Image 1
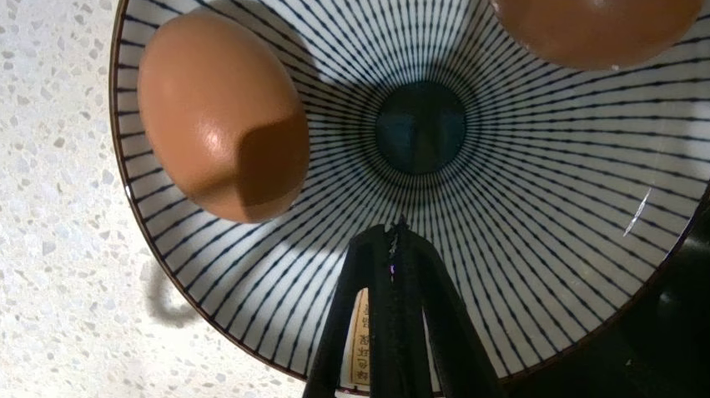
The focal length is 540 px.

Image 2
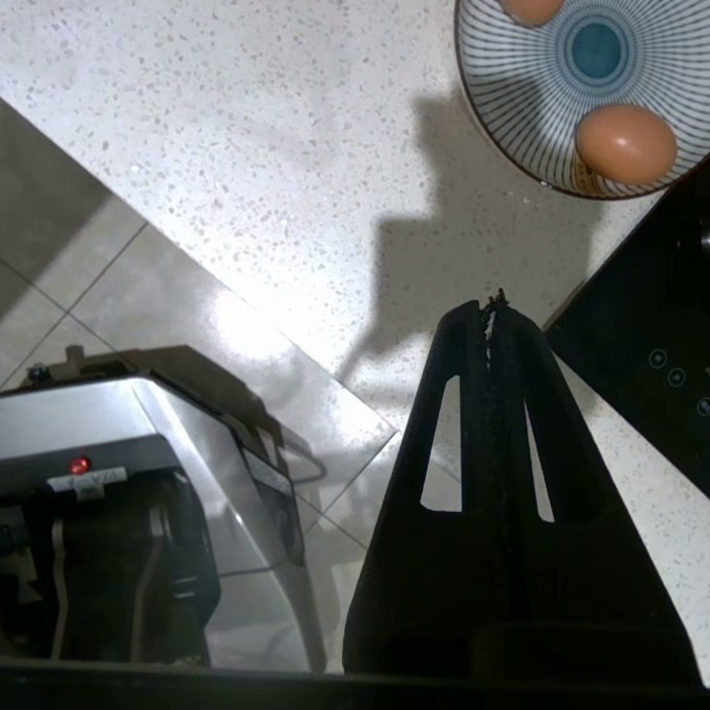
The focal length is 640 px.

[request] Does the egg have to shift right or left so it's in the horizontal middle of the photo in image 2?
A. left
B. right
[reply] A
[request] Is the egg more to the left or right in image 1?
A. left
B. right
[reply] A
